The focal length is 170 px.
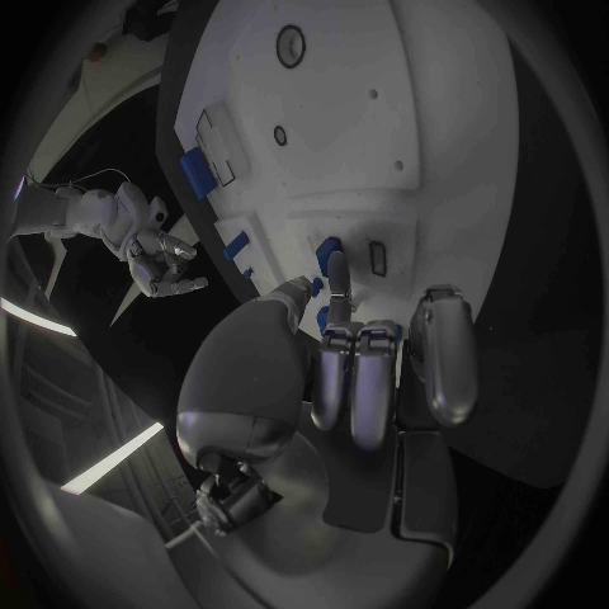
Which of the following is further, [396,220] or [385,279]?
[385,279]

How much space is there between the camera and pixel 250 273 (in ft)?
0.950

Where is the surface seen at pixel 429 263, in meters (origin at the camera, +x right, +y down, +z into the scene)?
(0.081, -0.023, 0.096)

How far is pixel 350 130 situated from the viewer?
7.1 centimetres

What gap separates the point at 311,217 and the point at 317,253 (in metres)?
0.027

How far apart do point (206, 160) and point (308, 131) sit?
7.58 inches

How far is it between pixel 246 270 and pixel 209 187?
128 mm

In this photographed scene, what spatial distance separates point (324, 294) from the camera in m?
0.214

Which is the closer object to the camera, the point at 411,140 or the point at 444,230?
the point at 411,140

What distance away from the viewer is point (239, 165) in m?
0.141

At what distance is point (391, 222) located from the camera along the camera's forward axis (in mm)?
91

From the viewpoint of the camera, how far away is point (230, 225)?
23.8cm

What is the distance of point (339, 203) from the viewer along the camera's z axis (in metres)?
0.117

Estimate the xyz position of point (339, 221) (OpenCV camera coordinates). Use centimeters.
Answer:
(2.2, -4.9, 11.7)

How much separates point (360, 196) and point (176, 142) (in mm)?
390

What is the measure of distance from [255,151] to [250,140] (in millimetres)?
10

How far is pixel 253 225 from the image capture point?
20.0 centimetres

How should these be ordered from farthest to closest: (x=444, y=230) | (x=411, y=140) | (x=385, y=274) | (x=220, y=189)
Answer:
(x=220, y=189) > (x=385, y=274) > (x=444, y=230) > (x=411, y=140)

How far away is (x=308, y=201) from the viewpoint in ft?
0.441

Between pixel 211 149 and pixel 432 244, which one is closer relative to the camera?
pixel 432 244

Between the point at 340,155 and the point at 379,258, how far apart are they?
0.060 metres

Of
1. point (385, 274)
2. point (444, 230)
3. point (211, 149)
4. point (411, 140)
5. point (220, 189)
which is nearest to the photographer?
point (411, 140)

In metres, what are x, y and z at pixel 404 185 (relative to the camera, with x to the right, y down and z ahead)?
(0.050, -0.050, 0.073)
